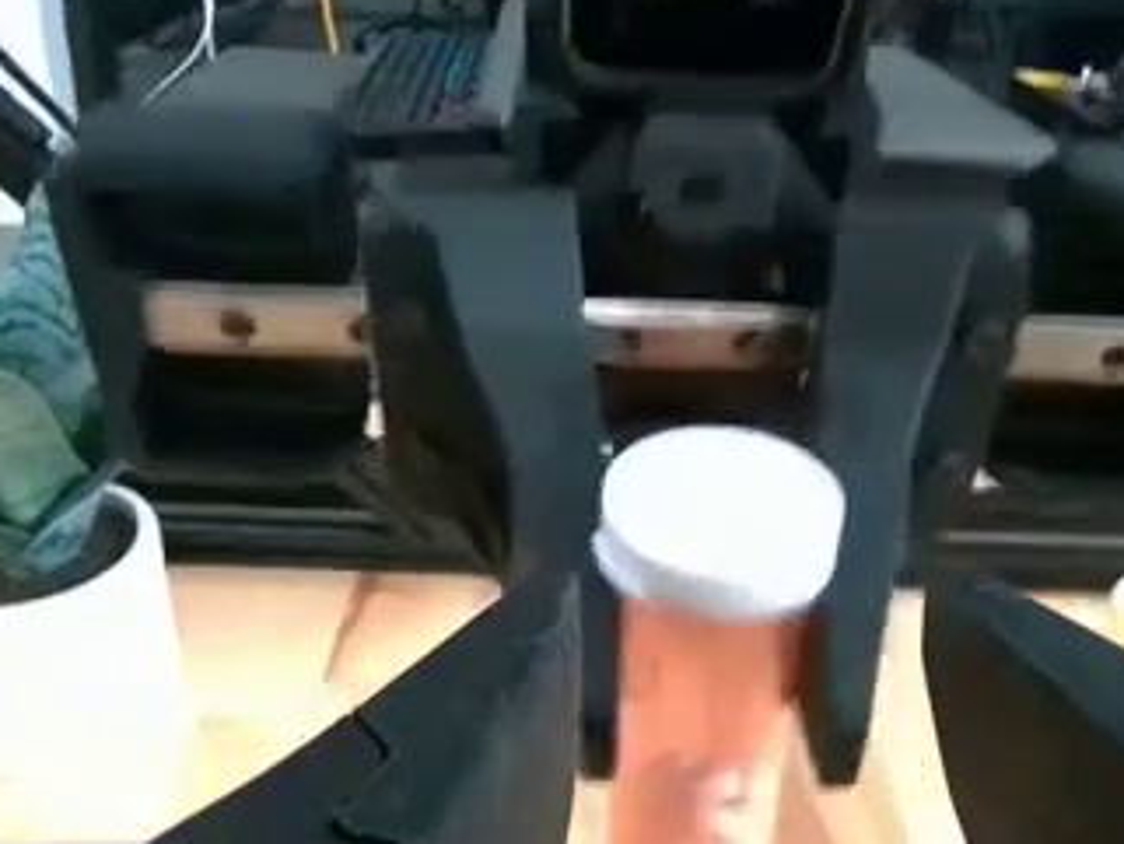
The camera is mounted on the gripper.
The span of the white cap located at (723, 502) from edge to edge is 3 cm.
In camera coordinates, the white cap located at (723, 502) has a depth of 13 cm.
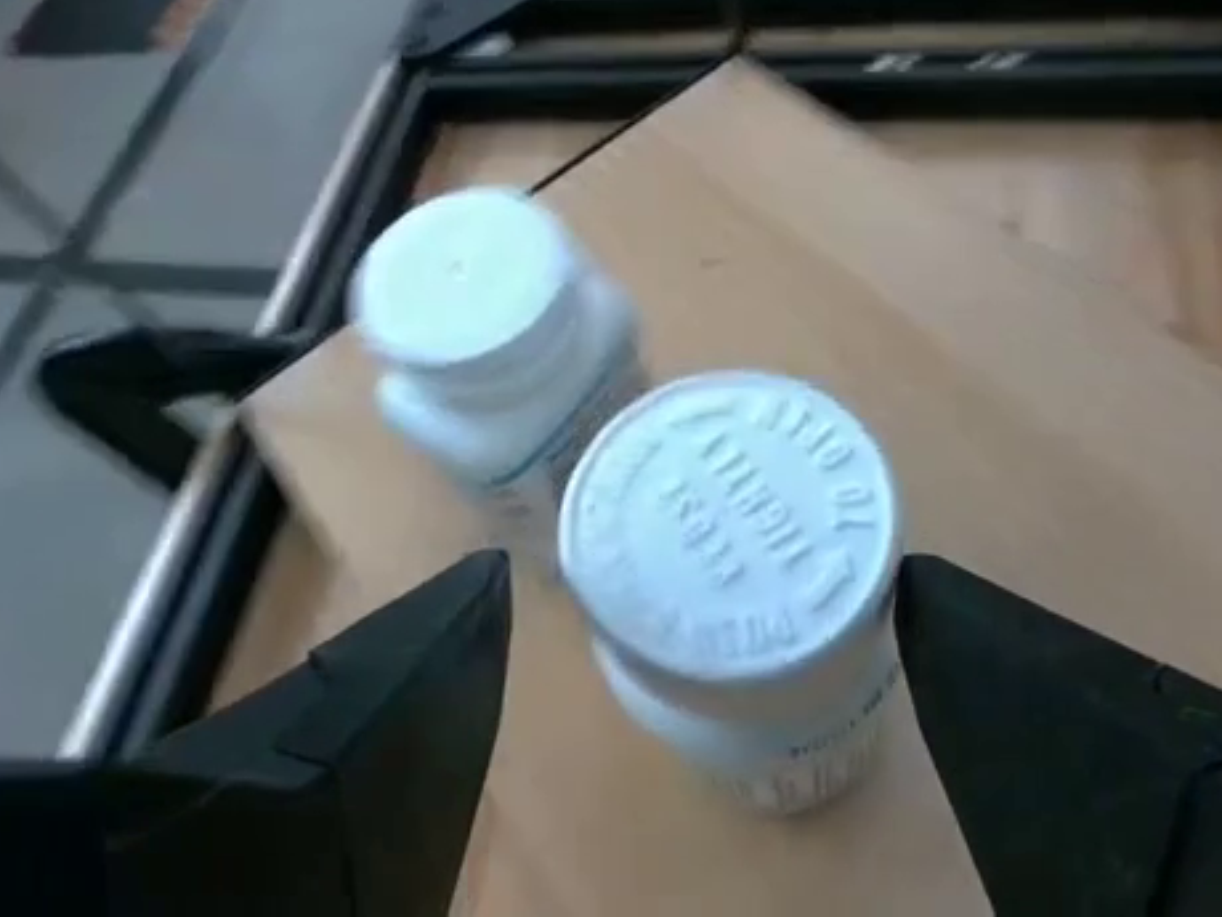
In camera coordinates, the white cap located at (729, 509) has a depth of 10 cm.
